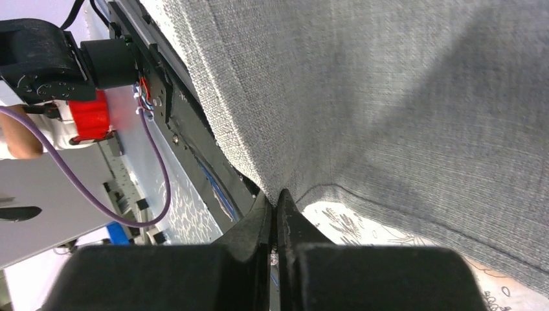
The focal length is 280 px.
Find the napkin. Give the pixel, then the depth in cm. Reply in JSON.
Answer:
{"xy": [388, 78], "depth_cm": 13.6}

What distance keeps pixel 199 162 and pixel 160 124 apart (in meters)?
0.117

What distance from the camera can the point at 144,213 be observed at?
773 millimetres

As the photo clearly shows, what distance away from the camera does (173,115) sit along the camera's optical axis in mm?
370

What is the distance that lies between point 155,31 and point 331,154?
0.972 ft

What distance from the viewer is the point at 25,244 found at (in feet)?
5.543

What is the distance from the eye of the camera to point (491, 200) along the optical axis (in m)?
0.118

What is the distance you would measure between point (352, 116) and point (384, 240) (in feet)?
0.254

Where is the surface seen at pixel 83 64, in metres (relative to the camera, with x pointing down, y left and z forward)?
(-0.117, 0.241, 0.344)

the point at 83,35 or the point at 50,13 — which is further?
the point at 83,35

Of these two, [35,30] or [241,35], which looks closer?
[241,35]

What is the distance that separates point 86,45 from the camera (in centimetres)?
34.6

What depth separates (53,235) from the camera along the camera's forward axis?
177.2 cm

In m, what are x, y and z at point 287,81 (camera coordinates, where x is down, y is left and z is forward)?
(-0.035, -0.005, 0.127)

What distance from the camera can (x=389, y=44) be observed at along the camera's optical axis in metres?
0.130

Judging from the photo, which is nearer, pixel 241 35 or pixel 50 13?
pixel 241 35

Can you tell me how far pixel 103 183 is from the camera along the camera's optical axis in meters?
2.216

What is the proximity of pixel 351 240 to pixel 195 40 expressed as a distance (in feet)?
0.512
